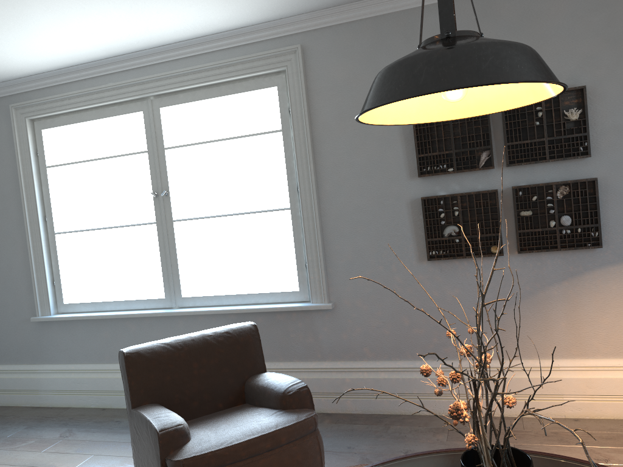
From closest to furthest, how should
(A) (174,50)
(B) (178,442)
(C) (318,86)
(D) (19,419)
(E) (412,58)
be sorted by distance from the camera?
(E) (412,58)
(B) (178,442)
(C) (318,86)
(A) (174,50)
(D) (19,419)

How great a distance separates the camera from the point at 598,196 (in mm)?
3138

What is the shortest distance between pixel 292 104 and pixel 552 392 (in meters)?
2.50

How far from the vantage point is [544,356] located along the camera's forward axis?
132 inches

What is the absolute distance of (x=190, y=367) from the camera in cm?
299

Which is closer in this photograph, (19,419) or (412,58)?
(412,58)

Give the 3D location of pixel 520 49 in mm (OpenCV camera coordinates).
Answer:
(450, -389, 1163)

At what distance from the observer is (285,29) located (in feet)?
12.1

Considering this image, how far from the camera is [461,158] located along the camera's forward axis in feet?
11.1

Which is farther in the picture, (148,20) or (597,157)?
(148,20)

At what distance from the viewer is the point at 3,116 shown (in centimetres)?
455

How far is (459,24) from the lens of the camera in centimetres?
337

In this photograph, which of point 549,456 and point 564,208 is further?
point 564,208

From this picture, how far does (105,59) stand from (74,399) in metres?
2.76

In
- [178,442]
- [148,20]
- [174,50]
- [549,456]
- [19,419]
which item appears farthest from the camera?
[19,419]

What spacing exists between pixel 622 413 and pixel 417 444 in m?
1.24

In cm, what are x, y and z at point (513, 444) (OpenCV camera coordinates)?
(114, 121, 304)

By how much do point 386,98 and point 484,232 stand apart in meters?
2.36

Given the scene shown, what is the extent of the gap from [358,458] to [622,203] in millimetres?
2136

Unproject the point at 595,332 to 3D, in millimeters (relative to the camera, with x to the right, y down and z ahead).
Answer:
(1720, 619, 3263)

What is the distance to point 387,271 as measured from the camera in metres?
3.63

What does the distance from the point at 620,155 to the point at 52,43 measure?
12.1 ft

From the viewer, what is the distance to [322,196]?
373 centimetres
